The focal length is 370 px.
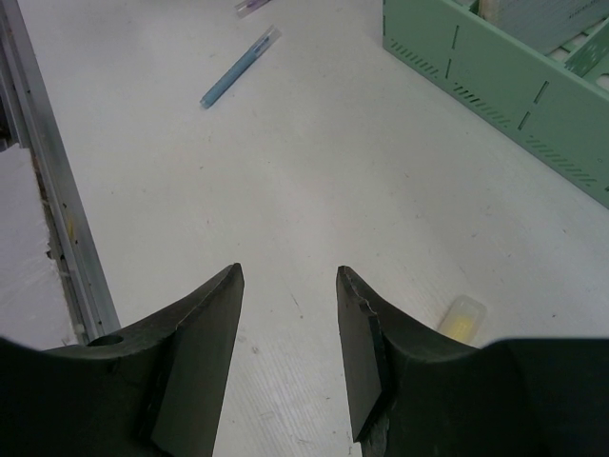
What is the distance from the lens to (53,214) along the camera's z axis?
16.19 inches

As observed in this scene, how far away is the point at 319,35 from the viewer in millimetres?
404

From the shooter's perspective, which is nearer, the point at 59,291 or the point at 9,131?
the point at 59,291

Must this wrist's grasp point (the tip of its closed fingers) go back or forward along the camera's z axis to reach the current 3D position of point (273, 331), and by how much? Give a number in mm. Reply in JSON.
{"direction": "forward", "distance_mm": 165}

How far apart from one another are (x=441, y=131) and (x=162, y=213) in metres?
0.280

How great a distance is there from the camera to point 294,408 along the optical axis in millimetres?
292

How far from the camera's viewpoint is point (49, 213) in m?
0.407

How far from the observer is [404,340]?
0.256 feet

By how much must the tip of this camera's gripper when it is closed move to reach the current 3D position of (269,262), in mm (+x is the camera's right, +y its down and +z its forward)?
(-25, 9, 185)

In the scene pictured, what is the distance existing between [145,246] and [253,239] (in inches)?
4.41

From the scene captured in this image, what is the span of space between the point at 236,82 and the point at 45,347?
327 mm

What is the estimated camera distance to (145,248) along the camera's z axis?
36.4cm

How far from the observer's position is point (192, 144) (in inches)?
15.43

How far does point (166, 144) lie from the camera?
39.9 cm

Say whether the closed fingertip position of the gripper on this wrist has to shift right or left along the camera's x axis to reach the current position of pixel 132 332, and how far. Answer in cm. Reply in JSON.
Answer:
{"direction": "left", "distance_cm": 3.2}

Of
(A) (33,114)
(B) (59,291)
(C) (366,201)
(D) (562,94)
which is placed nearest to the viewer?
(D) (562,94)

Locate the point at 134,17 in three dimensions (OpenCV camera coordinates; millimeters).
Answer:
(-219, -278, 474)

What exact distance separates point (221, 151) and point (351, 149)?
0.133m

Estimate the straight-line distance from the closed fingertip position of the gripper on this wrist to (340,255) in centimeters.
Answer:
17.8

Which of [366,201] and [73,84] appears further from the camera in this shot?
[73,84]

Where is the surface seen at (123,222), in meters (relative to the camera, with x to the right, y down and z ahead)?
(-0.186, -0.012, 0.379)

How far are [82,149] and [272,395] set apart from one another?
1.128 feet

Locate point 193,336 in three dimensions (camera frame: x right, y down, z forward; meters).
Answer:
(-0.026, 0.024, 0.088)

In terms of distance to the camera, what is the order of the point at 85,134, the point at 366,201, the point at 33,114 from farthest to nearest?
the point at 33,114, the point at 85,134, the point at 366,201

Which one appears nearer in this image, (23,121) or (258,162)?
(258,162)

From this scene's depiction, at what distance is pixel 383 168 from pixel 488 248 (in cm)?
11.3

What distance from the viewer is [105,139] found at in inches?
16.50
